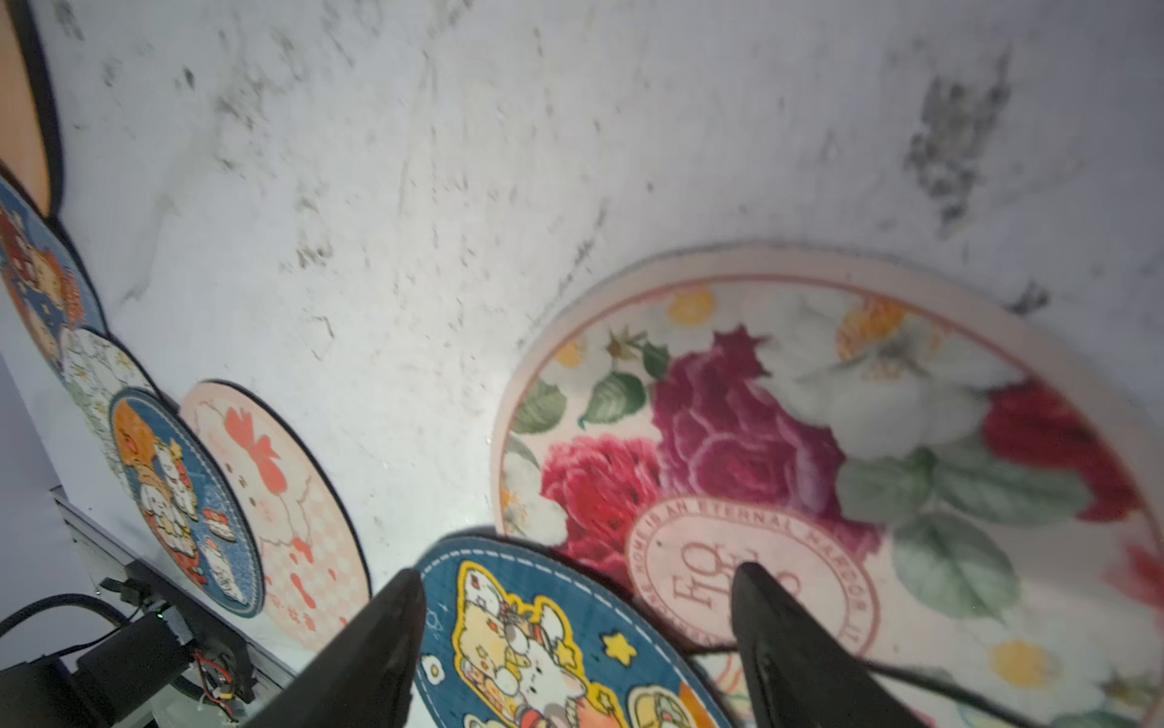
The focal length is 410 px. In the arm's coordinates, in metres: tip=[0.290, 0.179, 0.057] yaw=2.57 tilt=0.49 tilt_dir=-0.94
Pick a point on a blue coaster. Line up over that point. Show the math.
Blue coaster: at (553, 636)
Going straight down, the gripper lands at: (635, 493)
Error right in the picture ~ -0.031 m
Error up in the picture ~ -0.071 m
Picture right, in the arm's axes = (cos(yaw), sin(yaw)) = (cos(2.57), sin(2.57)) = (-0.841, 0.541)
Picture up, in the arm's axes = (-sin(yaw), cos(yaw)) = (-0.541, -0.841)
Move = error right * picture right + error up * picture up = -0.031 * (-0.841, 0.541) + (-0.071) * (-0.541, -0.841) = (0.064, 0.043) m
Goal = tip + move = (0.290, 0.179) + (0.064, 0.043) = (0.354, 0.222) m
Length of the move = sqrt(0.064**2 + 0.043**2) = 0.077 m
Already lined up (within 0.02 m)? 0.077 >= 0.02, so no
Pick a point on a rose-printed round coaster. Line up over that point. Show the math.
Rose-printed round coaster: at (787, 428)
Going straight down, the gripper lands at: (635, 493)
Error right in the picture ~ 0.039 m
Error up in the picture ~ 0.030 m
Picture right, in the arm's axes = (cos(yaw), sin(yaw)) = (cos(2.57), sin(2.57)) = (-0.841, 0.541)
Picture up, in the arm's axes = (-sin(yaw), cos(yaw)) = (-0.541, -0.841)
Move = error right * picture right + error up * picture up = 0.039 * (-0.841, 0.541) + 0.030 * (-0.541, -0.841) = (-0.049, -0.004) m
Goal = tip + move = (0.290, 0.179) + (-0.049, -0.004) = (0.241, 0.175) m
Length of the move = sqrt((-0.049)**2 + (-0.004)**2) = 0.049 m
Already lined up (within 0.02 m)? 0.049 >= 0.02, so no
